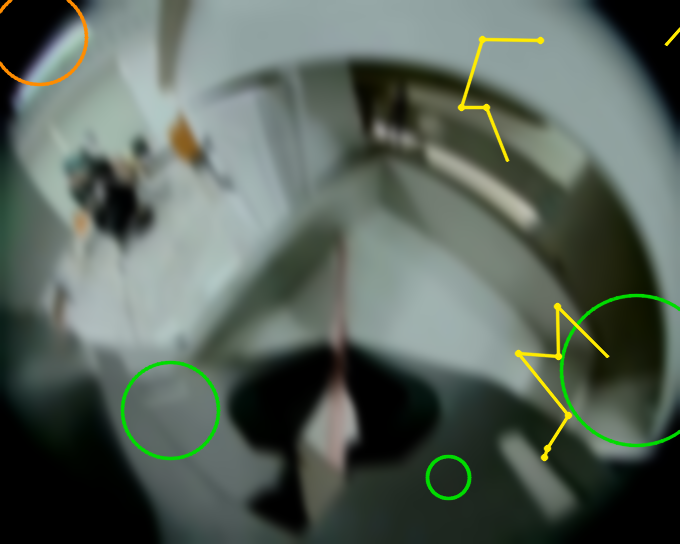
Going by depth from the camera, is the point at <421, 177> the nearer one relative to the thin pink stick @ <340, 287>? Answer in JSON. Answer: {"estimate": true}
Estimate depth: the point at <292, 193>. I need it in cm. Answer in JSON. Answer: {"estimate_cm": 11.0}
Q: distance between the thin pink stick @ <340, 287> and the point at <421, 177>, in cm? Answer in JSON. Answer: {"estimate_cm": 9.7}
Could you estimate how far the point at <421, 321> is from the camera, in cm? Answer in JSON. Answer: {"estimate_cm": 11.2}
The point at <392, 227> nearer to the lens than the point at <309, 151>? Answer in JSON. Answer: {"estimate": false}
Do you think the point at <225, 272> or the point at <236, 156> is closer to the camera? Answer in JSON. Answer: {"estimate": "point at <236, 156>"}
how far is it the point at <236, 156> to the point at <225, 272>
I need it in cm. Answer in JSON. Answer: {"estimate_cm": 69.3}
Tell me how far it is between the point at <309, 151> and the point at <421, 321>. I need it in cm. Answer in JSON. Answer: {"estimate_cm": 14.1}
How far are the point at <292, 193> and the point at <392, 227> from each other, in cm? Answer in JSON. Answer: {"estimate_cm": 8.6}
